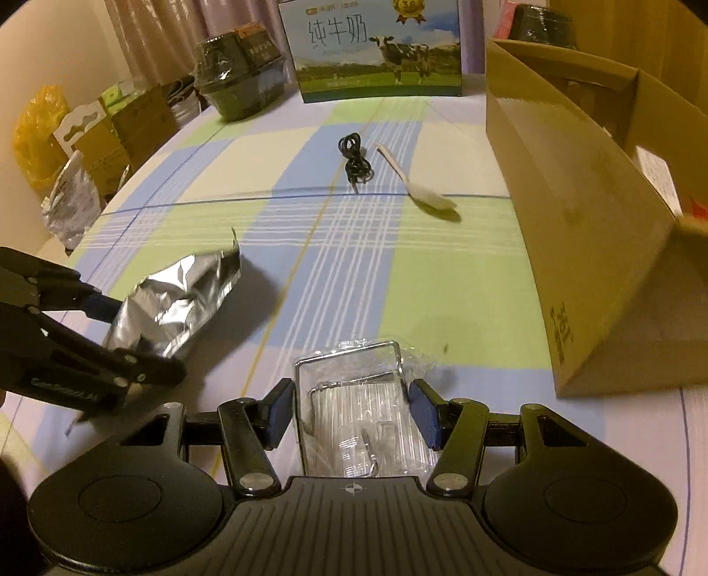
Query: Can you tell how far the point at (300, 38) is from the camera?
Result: 15.4 in
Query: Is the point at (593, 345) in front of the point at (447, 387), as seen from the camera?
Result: yes
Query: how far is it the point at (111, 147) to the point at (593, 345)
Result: 53.1 in
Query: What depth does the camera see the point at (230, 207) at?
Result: 13.1 in
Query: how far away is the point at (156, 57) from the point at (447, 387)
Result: 80.7 in
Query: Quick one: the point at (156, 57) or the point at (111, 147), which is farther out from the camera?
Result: the point at (156, 57)
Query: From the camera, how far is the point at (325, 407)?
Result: 5.1 in
